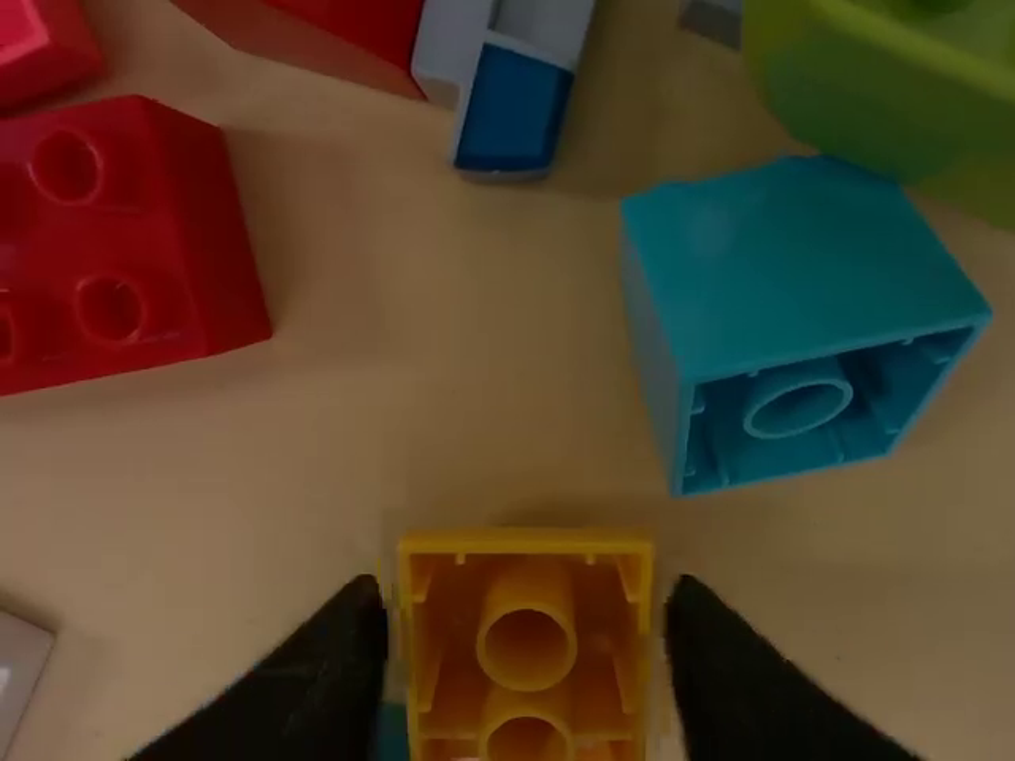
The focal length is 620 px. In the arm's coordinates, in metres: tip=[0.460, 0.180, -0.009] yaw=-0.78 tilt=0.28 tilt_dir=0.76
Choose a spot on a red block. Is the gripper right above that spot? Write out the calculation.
Red block: at (151, 238)
Going straight down, the gripper lands at: (524, 611)
Error right in the image ≈ -0.047 m
Error up in the image ≈ 0.056 m
Image right, in the arm's axes = (cos(yaw), sin(yaw)) = (cos(-0.78), sin(-0.78)) = (0.711, -0.703)
Image up, in the arm's axes = (-sin(yaw), cos(yaw)) = (0.703, 0.711)
Move = error right × image right + error up × image up = -0.047 × (0.711, -0.703) + 0.056 × (0.703, 0.711) = (0.006, 0.073) m
Goal = tip + move = (0.460, 0.180) + (0.006, 0.073) = (0.466, 0.253) m
Length of the move = √(0.006² + 0.073²) = 0.073 m
Lined up (within 0.02 m)? 0.073 ≥ 0.02, so no
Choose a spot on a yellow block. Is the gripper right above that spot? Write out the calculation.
Yellow block: at (527, 544)
Going straight down, the gripper lands at: (524, 611)
Error right in the image ≈ -0.001 m
Error up in the image ≈ 0.016 m
Image right, in the arm's axes = (cos(yaw), sin(yaw)) = (cos(-0.78), sin(-0.78)) = (0.711, -0.703)
Image up, in the arm's axes = (-sin(yaw), cos(yaw)) = (0.703, 0.711)
Move = error right × image right + error up × image up = -0.001 × (0.711, -0.703) + 0.016 × (0.703, 0.711) = (0.011, 0.012) m
Goal = tip + move = (0.460, 0.180) + (0.011, 0.012) = (0.471, 0.192) m
Length of the move = √(0.011² + 0.012²) = 0.016 m
Lined up (within 0.02 m)? 0.016 < 0.02, so yes
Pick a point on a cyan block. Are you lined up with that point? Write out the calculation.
Cyan block: at (801, 262)
Going straight down, the gripper lands at: (524, 611)
Error right in the image ≈ 0.031 m
Error up in the image ≈ 0.052 m
Image right, in the arm's axes = (cos(yaw), sin(yaw)) = (cos(-0.78), sin(-0.78)) = (0.711, -0.703)
Image up, in the arm's axes = (-sin(yaw), cos(yaw)) = (0.703, 0.711)
Move = error right × image right + error up × image up = 0.031 × (0.711, -0.703) + 0.052 × (0.703, 0.711) = (0.059, 0.015) m
Goal = tip + move = (0.460, 0.180) + (0.059, 0.015) = (0.519, 0.195) m
Length of the move = √(0.059² + 0.015²) = 0.061 m
Lined up (within 0.02 m)? 0.061 ≥ 0.02, so no
